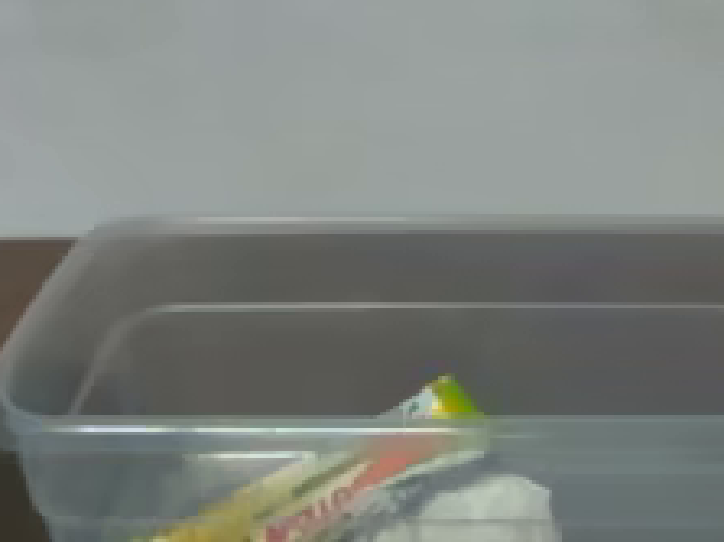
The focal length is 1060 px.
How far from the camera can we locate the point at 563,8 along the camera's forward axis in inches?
22.35

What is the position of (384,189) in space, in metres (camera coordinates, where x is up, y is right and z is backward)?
(0.045, 0.016, -0.615)

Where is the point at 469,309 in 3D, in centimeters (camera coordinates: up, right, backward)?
(-1.4, 4.0, -37.8)

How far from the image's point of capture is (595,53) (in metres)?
0.577

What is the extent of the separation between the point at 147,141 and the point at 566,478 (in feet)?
1.313

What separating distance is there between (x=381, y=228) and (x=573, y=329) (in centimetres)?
7.8

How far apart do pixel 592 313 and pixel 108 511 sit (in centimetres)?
18.4

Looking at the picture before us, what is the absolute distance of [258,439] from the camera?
0.260 m

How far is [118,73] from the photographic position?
593 millimetres

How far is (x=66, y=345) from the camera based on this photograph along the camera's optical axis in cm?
31.7

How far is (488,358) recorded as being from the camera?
0.384 m

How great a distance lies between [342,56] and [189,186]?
115 mm

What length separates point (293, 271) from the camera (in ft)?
1.234

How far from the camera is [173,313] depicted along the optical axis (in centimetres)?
37.1

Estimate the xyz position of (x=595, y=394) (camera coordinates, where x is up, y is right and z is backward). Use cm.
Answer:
(-4.6, 8.9, -38.7)

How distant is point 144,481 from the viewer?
274 mm
